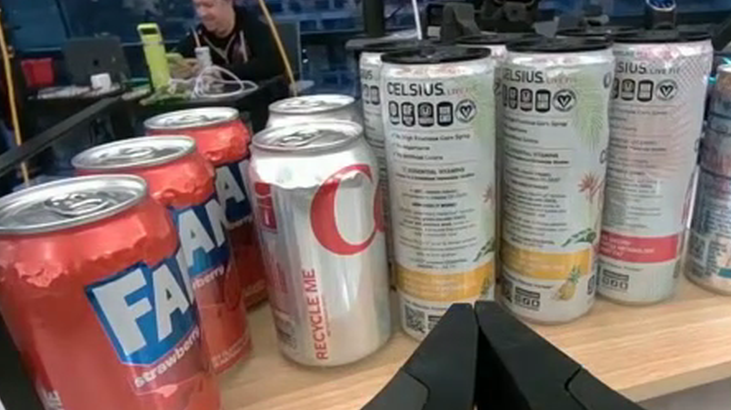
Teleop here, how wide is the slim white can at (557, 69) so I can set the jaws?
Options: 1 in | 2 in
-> 2 in
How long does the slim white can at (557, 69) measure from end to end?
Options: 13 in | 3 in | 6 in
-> 6 in
